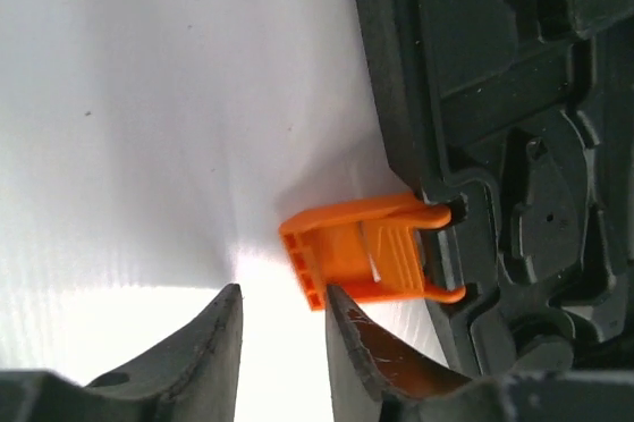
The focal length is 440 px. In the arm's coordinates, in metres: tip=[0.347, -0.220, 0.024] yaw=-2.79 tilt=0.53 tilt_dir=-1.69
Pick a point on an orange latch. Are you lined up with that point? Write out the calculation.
Orange latch: pixel (360, 246)
Where the gripper would land: (275, 281)
Gap right in the image ~ 0.027 m
Gap up in the image ~ 0.016 m
Image right, in the arm's axes = (cos(yaw), sin(yaw)) = (cos(-2.79), sin(-2.79)) = (-0.939, -0.344)
Image up, in the arm's axes = (-sin(yaw), cos(yaw)) = (0.344, -0.939)
Move = gap right * image right + gap up * image up = 0.027 * (-0.939, -0.344) + 0.016 * (0.344, -0.939) = (-0.020, -0.024) m
New position = tip + move = (0.347, -0.220) + (-0.020, -0.024) = (0.327, -0.244) m
Length of the move = sqrt((-0.020)**2 + (-0.024)**2) = 0.031 m
Lined up (within 0.02 m)? 0.031 >= 0.02, so no
